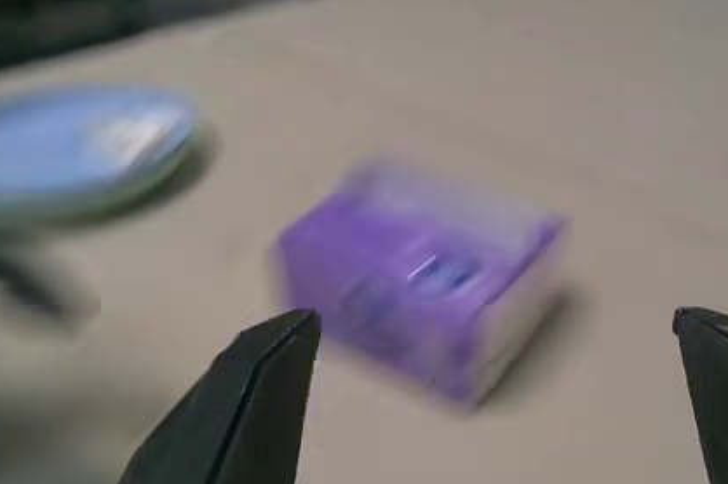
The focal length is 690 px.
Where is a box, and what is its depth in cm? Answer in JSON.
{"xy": [425, 272], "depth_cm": 32.2}
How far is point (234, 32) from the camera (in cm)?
82.6
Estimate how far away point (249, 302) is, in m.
0.41
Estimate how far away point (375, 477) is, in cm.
30.4
